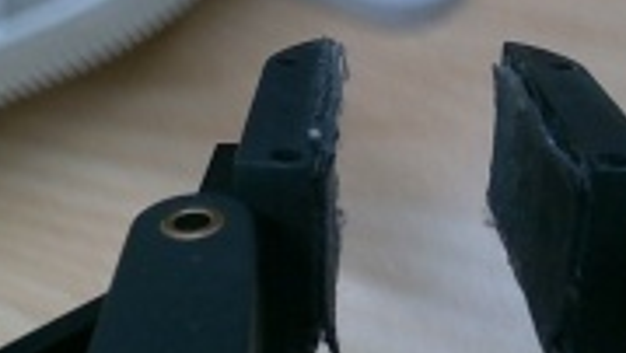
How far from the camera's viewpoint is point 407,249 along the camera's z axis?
0.614 ft

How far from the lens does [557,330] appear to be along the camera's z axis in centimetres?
8.2

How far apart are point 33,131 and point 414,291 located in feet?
0.38

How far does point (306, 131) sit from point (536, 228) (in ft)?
0.10

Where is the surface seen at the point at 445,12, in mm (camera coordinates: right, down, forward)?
(40, -49, 220)

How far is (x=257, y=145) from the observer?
0.08m

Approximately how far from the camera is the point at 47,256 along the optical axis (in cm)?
19.6

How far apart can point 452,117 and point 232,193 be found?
5.29 inches

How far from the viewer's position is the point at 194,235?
0.237ft

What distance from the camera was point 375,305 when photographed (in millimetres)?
181

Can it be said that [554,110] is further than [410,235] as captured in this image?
No

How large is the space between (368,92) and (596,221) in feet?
0.46

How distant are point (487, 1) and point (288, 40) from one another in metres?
0.06

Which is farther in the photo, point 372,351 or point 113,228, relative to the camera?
point 113,228

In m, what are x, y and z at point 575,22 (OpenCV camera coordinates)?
(0.077, -0.045, 0.216)

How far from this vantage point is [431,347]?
0.574ft

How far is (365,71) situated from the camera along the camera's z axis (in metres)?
0.21

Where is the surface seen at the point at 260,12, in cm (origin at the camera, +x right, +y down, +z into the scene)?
(-1.6, -5.1, 23.0)

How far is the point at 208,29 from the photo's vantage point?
0.750 ft

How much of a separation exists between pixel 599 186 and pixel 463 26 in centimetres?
15.5

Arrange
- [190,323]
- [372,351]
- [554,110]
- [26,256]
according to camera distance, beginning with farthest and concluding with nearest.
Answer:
[26,256] > [372,351] > [554,110] > [190,323]

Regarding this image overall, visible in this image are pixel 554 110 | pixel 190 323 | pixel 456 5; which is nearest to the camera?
pixel 190 323

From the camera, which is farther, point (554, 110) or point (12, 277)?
point (12, 277)
